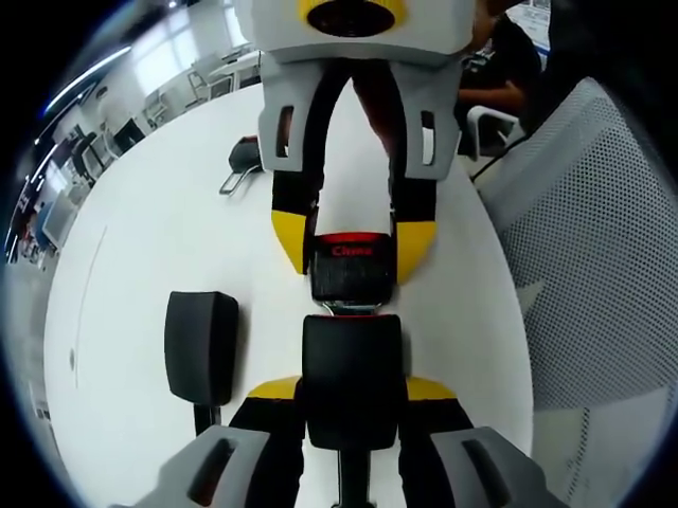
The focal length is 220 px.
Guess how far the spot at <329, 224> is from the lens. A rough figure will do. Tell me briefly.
Estimated at 7 inches.
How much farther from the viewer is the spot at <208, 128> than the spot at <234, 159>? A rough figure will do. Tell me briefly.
My estimate is 4 inches.
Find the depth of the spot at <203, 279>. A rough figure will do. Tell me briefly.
It's 6 inches away.
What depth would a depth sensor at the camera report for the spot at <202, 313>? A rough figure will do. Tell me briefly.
It's roughly 4 inches from the lens.
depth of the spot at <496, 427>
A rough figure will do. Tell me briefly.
Around 4 inches.
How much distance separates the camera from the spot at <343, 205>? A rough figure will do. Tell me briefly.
Roughly 7 inches from the viewpoint.
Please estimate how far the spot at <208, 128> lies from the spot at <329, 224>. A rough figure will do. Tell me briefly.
I get 14 inches.
